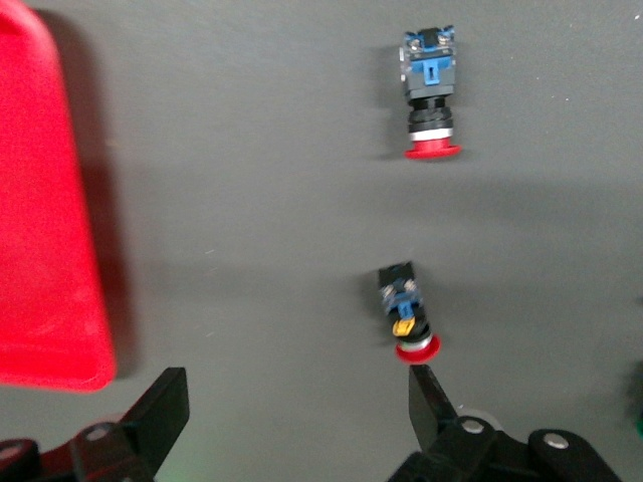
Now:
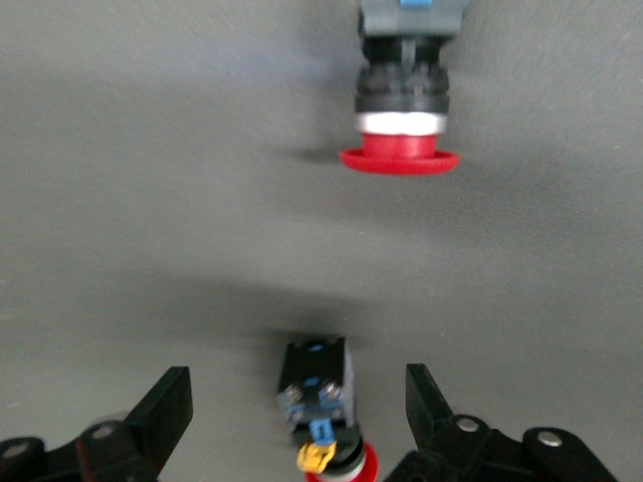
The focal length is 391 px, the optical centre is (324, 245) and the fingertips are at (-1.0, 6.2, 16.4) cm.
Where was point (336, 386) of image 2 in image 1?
[411, 280]
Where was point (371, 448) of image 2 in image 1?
[434, 334]
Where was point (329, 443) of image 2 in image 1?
[410, 317]
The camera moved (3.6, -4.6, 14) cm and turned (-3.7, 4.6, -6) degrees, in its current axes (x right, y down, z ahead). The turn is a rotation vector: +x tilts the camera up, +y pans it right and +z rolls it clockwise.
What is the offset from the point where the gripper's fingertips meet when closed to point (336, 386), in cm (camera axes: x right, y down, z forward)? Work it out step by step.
In image 1: (411, 280)
Lens distortion: small
Without the rotation = (411, 280) rotated by (3.7, -4.6, 6) degrees = (376, 261)
Disparity in y = 261 − 386 = -125 px
Pixels from centre = 261 − 245 = 16 px
Depth = (focal length × move down − pixels from centre × move ahead) ÷ disparity = (391 × (-4.6) − 16 × 14) ÷ (-125) = (-1798.6 − 224) ÷ (-125) = -2022.6 ÷ (-125) = 16.2 cm
Right of the camera = (x − centre x) × depth ÷ focal length = (336 − 324) × 16.2 ÷ 391 = 0.5 cm
Down from the camera = (y − centre y) × depth ÷ focal length = (386 − 245) × 16.2 ÷ 391 = 5.8 cm
From the fingertips = (right, down, depth) − fingertips = (0.5, 5.8, 16.2) − (-1.0, 6.2, 16.4) = (1.5, -0.4, -0.2) cm
Between the fingers? yes
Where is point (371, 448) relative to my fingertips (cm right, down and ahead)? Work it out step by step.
In image 1: (434, 334)
Lens distortion: small
Without the rotation = (434, 334) rotated by (3.7, -4.6, 6) degrees = (391, 315)
Disparity in y = 315 − 448 = -133 px
Pixels from centre = 315 − 245 = 70 px
Depth = (focal length × move down − pixels from centre × move ahead) ÷ disparity = (391 × (-4.6) − 70 × 14) ÷ (-133) = (-1798.6 − 980) ÷ (-133) = -2778.6 ÷ (-133) = 20.9 cm
Right of the camera = (x − centre x) × depth ÷ focal length = (371 − 324) × 20.9 ÷ 391 = 2.5 cm
Down from the camera = (y − centre y) × depth ÷ focal length = (448 − 245) × 20.9 ÷ 391 = 10.9 cm
From the fingertips = (right, down, depth) − fingertips = (2.5, 10.9, 20.9) − (-1.0, 6.2, 16.4) = (3.5, 4.7, 4.5) cm
Between the fingers? no
